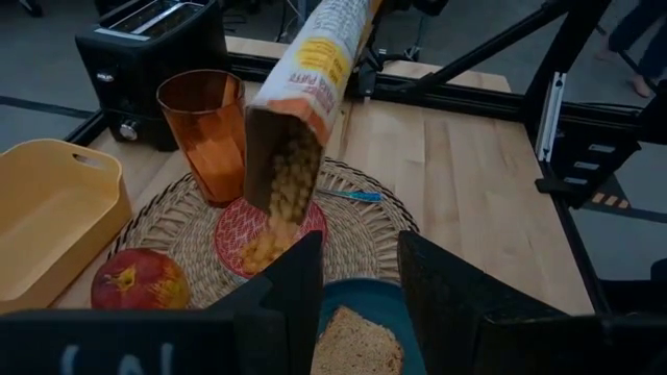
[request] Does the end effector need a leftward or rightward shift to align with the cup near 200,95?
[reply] left
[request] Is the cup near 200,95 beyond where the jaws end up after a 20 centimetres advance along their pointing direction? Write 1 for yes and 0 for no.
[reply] 1
